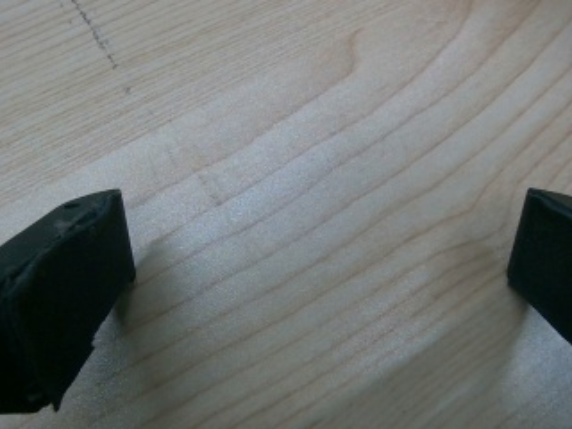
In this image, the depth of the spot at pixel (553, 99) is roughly 114 millimetres.
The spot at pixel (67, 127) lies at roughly 111 millimetres from the camera.
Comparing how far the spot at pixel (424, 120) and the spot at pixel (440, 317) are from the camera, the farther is the spot at pixel (424, 120).
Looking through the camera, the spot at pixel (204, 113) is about 113 millimetres away.
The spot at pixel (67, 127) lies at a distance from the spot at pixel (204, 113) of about 39 millimetres.
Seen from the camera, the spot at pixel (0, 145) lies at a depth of 109 millimetres.
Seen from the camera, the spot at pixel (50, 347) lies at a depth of 59 millimetres.
